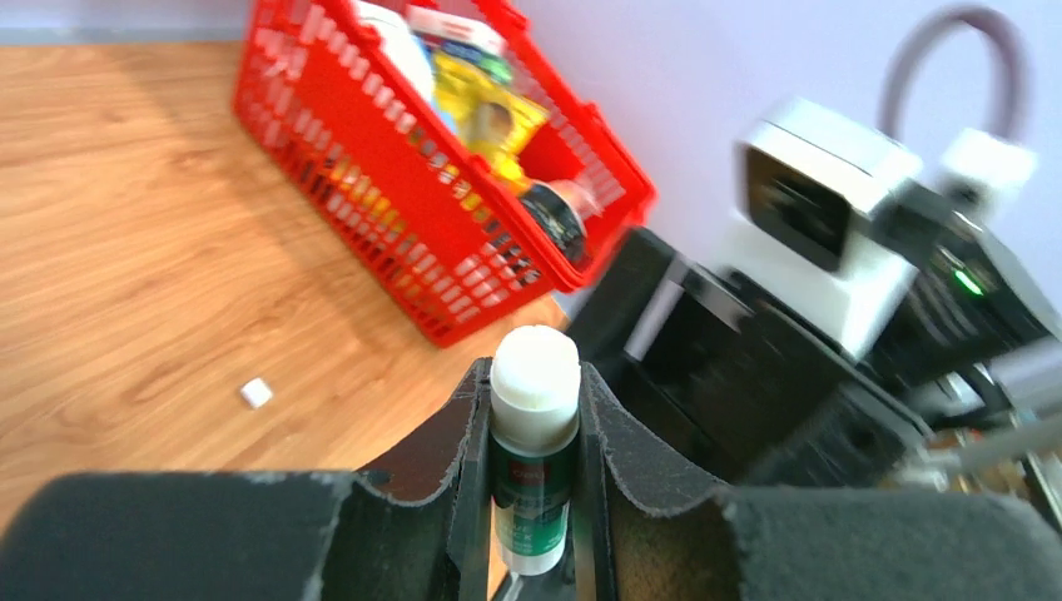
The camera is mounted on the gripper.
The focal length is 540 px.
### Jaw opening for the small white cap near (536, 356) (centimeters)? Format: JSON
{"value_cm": 1.7}

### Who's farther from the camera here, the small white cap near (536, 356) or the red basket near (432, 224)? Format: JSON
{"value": "red basket"}

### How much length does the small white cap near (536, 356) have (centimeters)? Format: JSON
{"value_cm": 2.5}

